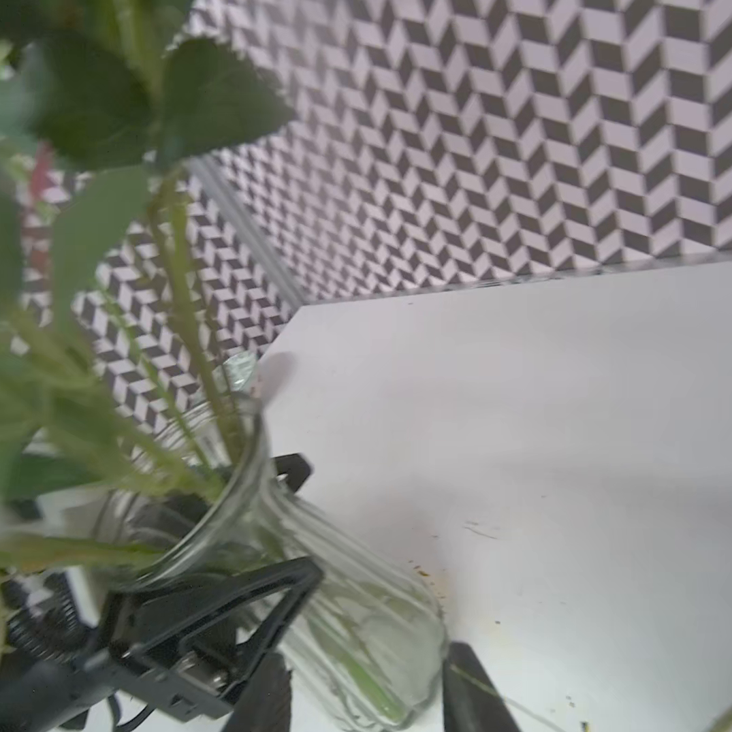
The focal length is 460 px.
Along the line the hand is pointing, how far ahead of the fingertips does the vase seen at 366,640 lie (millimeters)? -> 110 mm.
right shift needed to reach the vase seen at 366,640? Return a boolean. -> True
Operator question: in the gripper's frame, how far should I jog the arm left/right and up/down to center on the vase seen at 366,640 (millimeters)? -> Right 21 mm; down 135 mm.
